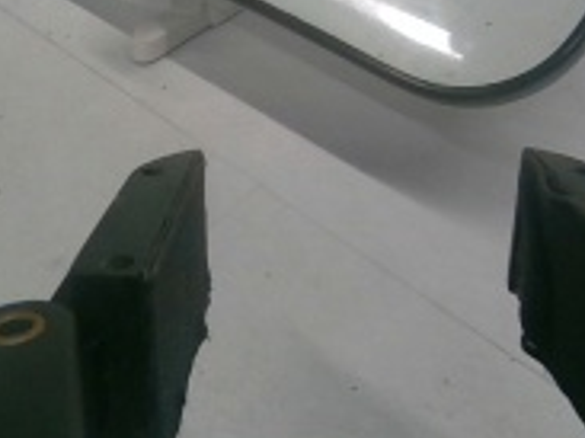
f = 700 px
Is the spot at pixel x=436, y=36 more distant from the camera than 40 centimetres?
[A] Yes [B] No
B

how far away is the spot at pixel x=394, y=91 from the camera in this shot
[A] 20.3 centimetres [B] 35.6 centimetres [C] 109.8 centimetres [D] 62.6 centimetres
A

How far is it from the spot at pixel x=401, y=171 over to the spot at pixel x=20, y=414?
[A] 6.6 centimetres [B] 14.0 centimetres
B

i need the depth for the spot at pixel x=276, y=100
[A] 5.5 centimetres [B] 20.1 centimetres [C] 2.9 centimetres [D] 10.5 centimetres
B

